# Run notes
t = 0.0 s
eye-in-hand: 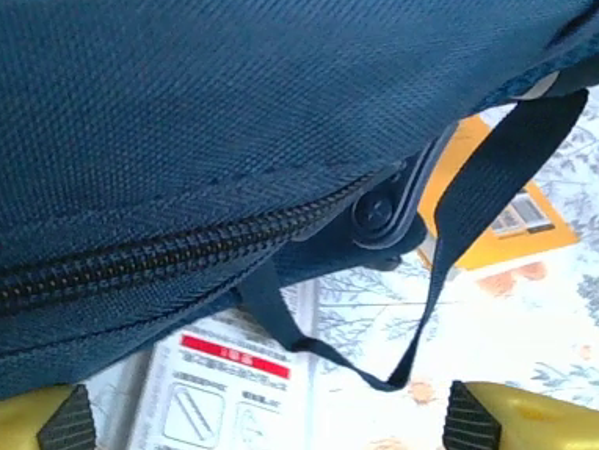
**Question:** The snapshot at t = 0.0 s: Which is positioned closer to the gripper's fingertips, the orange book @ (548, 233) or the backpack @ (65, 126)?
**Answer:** the backpack

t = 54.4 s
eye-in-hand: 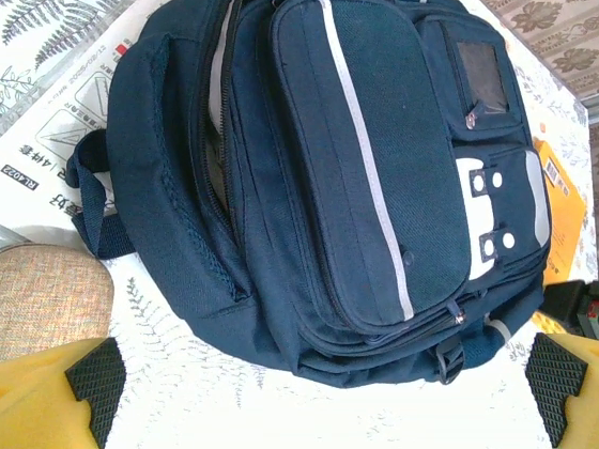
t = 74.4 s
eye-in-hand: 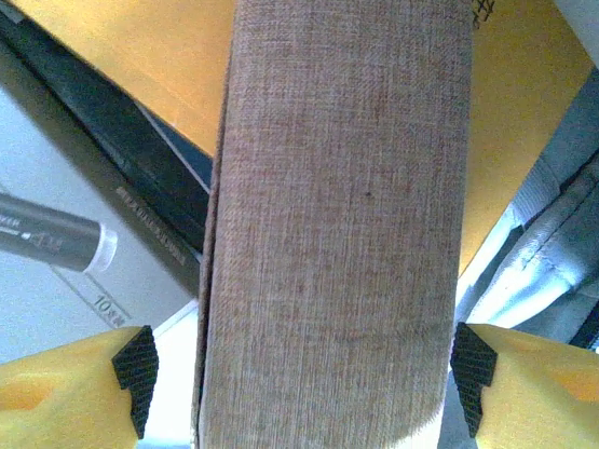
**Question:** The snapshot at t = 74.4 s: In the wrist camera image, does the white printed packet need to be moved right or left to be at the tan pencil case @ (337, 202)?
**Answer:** right

